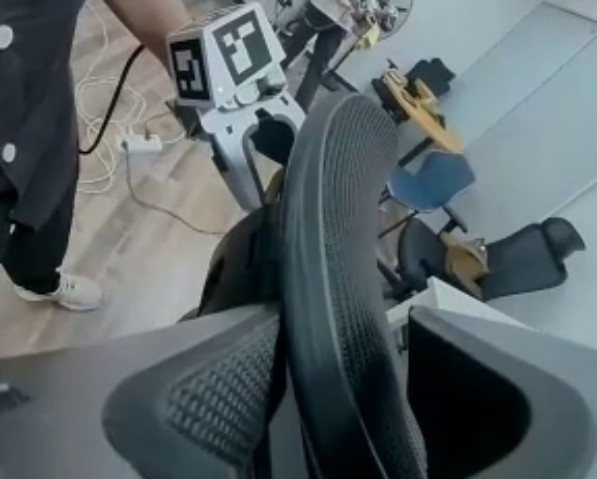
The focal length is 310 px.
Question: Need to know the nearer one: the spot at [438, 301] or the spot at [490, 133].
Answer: spot at [438, 301]

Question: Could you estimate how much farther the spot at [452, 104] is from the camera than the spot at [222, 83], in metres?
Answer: 2.48

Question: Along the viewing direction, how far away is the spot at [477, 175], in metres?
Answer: 2.09

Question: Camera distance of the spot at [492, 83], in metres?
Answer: 2.28

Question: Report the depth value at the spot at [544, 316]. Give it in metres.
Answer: 1.33

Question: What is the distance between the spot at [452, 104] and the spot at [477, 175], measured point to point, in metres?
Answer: 1.10

